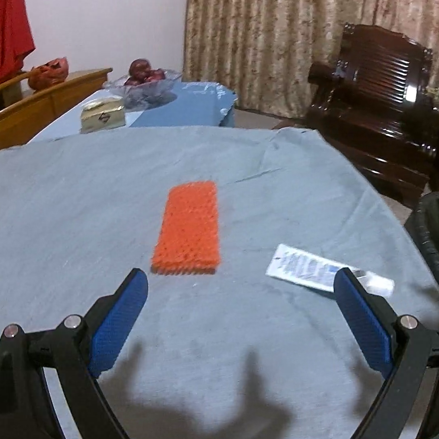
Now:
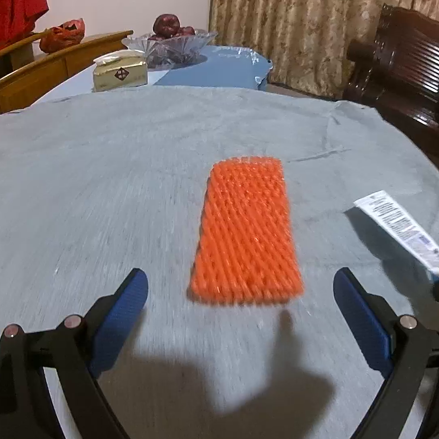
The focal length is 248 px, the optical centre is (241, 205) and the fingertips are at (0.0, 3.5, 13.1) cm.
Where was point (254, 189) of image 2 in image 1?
[195, 204]
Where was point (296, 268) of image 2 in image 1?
[217, 250]
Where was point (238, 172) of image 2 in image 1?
[185, 192]
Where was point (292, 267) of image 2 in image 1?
[214, 249]
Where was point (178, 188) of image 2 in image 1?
[147, 207]
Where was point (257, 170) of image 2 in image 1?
[198, 191]
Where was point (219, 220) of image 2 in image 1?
[171, 225]
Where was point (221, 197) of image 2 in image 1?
[173, 210]
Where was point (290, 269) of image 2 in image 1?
[213, 250]
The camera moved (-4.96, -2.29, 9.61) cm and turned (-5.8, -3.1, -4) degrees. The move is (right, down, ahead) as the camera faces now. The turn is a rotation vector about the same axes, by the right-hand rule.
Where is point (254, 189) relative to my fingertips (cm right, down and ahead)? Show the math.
In image 1: (195, 204)
Lens distortion: small
With the camera's turn undone = (195, 204) rotated by (5.8, 3.1, 4) degrees = (210, 176)
Parallax in x = 210 - 254 = -44 px
Pixels from centre = 210 - 241 = -31 px
Depth = (focal length * move right - pixels from centre * move ahead) / parallax = (248 * (-4.96) - (-31) * 9.61) / (-44) = (-1230.08 - (-297.91)) / (-44) = -932.17 / (-44) = 21.2 cm
Right of the camera = (x - centre x) * depth / focal length = (254 - 241) * 21.2 / 248 = 1.1 cm
Down from the camera = (y - centre y) * depth / focal length = (189 - 205) * 21.2 / 248 = -1.4 cm
Offset = (right, down, depth) - fingertips = (1.1, -1.4, 21.2) - (0.0, 3.5, 13.1) = (1.1, -4.9, 8.1) cm
Between the fingers? no
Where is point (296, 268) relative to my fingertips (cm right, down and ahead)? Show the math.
In image 1: (217, 250)
Lens distortion: small
With the camera's turn undone = (217, 250) rotated by (5.8, 3.1, 4) degrees = (229, 223)
Parallax in x = 229 - 296 = -67 px
Pixels from centre = 229 - 241 = -12 px
Depth = (focal length * move right - pixels from centre * move ahead) / parallax = (248 * (-4.96) - (-12) * 9.61) / (-67) = (-1230.08 - (-115.32)) / (-67) = -1114.76 / (-67) = 16.6 cm
Right of the camera: about 3.8 cm
Down from the camera: about 4.4 cm
Offset = (right, down, depth) - fingertips = (3.8, 4.4, 16.6) - (0.0, 3.5, 13.1) = (3.8, 0.9, 3.5) cm
Between the fingers? no
